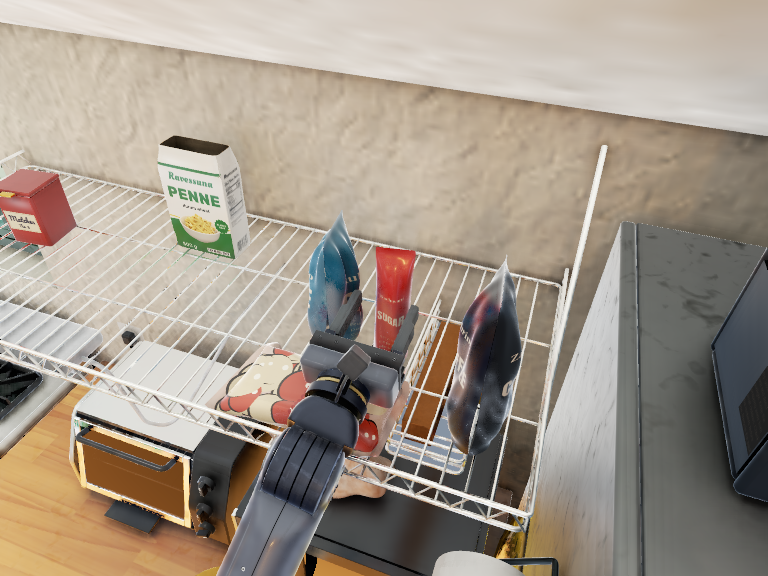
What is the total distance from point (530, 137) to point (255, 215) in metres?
0.54

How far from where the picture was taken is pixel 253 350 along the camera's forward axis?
133.9 centimetres

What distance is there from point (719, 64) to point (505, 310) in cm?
26.2

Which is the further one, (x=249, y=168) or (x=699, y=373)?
(x=249, y=168)

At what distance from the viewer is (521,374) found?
108.6 centimetres

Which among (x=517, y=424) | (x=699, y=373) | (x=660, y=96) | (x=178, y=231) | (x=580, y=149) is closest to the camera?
(x=699, y=373)

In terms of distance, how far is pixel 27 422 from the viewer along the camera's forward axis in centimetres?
142.9

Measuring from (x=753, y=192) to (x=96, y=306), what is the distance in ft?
4.83

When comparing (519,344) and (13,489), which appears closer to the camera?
(519,344)

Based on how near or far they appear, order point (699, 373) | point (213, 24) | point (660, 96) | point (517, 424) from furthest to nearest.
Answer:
point (517, 424) → point (213, 24) → point (660, 96) → point (699, 373)

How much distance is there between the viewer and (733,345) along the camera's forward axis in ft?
1.62

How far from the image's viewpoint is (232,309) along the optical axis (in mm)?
1270

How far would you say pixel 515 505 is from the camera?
1.36 m

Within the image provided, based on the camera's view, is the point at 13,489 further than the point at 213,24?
Yes

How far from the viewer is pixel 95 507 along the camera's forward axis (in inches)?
49.58

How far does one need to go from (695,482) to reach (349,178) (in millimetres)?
687

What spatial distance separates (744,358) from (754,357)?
1.9cm

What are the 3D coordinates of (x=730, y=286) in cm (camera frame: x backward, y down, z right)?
(-64.5, -0.2, 41.0)

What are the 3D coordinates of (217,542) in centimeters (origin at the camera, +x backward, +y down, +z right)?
(-120.5, 56.3, -36.9)

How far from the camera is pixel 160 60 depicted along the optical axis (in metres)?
0.93

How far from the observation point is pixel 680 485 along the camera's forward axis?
44.0 centimetres

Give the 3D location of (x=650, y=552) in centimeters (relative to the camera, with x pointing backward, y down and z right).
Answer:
(-39.7, 19.3, 19.4)

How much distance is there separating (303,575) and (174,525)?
377 millimetres
